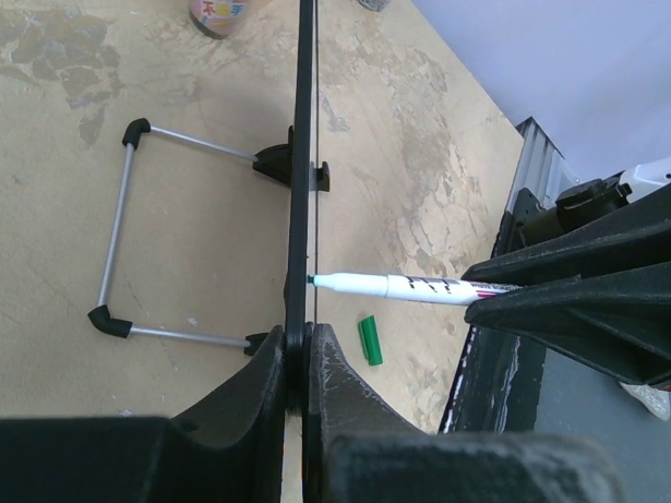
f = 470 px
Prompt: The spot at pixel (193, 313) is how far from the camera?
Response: around 31.8 cm

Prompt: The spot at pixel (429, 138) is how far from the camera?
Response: around 59.5 cm

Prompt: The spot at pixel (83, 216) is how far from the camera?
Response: around 29.6 cm

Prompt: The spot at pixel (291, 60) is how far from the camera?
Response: around 48.4 cm

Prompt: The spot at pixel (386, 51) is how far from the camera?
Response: around 61.1 cm

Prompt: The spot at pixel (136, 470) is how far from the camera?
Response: around 3.3 cm

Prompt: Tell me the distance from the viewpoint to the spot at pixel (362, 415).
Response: around 8.2 cm

